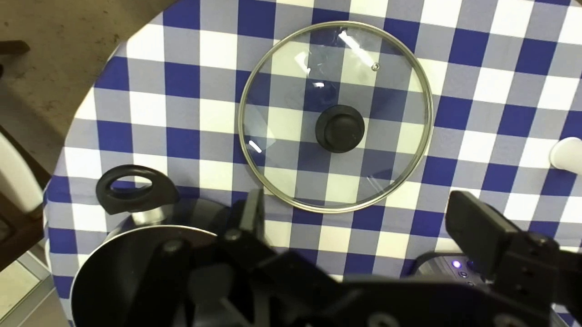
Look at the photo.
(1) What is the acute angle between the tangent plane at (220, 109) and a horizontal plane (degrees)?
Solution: 0
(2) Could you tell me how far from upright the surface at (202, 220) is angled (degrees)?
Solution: 6
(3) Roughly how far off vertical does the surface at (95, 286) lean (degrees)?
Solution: 3
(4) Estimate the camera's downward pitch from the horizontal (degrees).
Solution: 72
